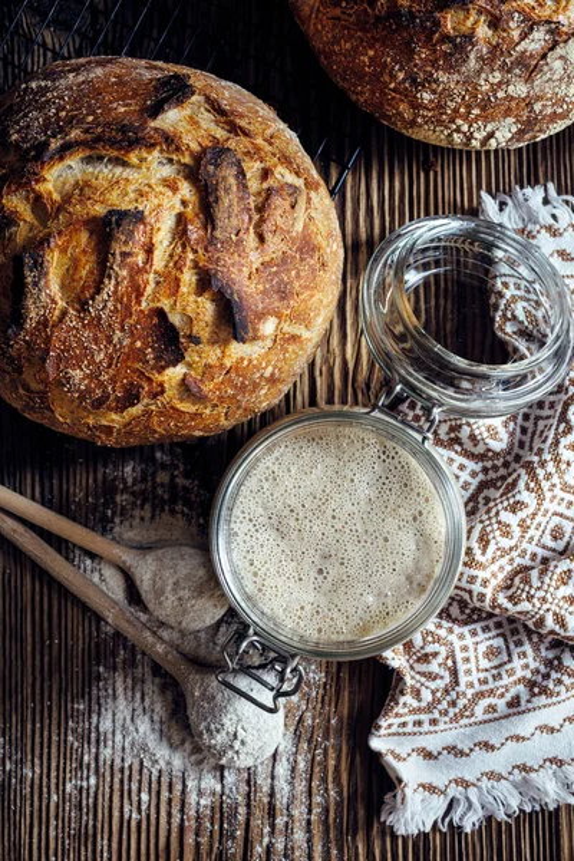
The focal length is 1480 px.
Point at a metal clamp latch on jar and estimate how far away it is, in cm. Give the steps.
Position in the image: (263, 672)
Endpoints: (224, 643), (294, 693)
Size in pixels = sqrt((294 - 224)^2 + (693 - 643)^2) = 86 px
Real size ≈ 3.3 cm
Depth = focal length * real size / size in pixels = 1480 * 3.3 / 86 = 56.8 cm
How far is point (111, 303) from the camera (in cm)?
48.6
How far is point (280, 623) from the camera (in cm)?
55.2
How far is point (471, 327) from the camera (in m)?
0.579
